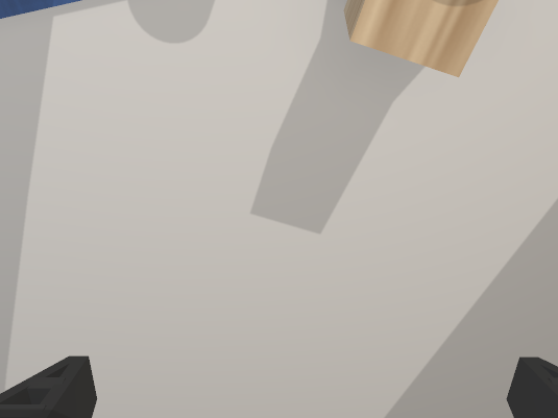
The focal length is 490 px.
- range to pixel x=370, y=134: 219 millimeters
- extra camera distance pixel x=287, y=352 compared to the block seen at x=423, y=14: 152 millimeters
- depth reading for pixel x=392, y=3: 143 millimeters
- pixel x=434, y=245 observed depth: 247 millimeters
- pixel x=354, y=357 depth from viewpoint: 293 millimeters
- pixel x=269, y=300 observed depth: 275 millimeters
